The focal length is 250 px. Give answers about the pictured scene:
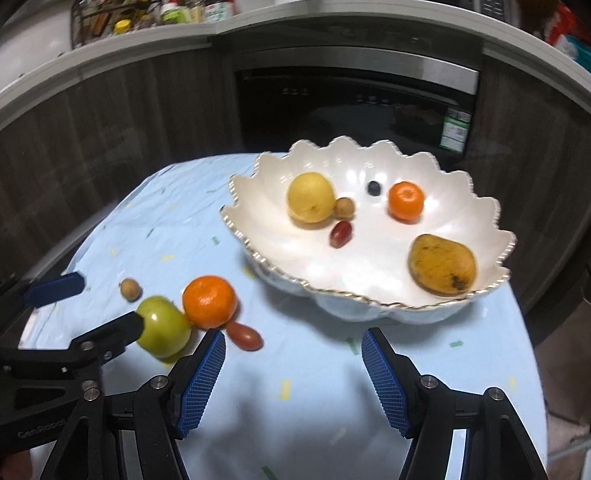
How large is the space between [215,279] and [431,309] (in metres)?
0.159

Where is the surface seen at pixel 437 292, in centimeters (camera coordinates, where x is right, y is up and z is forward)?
(12.2, -4.2, 18.7)

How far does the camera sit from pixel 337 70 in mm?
441

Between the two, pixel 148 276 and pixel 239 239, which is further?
pixel 148 276

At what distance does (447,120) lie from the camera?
1.221ft

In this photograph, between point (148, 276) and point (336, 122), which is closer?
point (148, 276)

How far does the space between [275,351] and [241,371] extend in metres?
0.030

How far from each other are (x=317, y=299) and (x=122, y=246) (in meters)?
0.273

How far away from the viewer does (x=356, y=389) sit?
0.149 m

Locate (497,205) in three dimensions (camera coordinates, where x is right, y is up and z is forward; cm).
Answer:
(21.6, 4.4, 20.4)

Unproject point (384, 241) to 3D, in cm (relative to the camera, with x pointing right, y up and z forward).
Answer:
(9.6, 0.0, 25.9)

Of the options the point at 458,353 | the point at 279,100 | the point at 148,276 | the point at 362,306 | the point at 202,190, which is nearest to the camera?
the point at 362,306

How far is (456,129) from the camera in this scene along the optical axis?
37.0cm

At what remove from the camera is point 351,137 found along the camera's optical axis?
526 mm

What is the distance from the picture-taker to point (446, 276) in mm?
175

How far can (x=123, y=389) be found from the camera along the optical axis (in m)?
0.140

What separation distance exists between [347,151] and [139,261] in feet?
1.005

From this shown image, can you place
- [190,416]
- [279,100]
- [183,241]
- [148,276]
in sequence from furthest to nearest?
[279,100]
[183,241]
[148,276]
[190,416]

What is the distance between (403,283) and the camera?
0.213 meters

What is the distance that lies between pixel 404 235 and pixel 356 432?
21.0cm

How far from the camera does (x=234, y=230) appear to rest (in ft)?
0.629

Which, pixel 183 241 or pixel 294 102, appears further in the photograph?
pixel 294 102
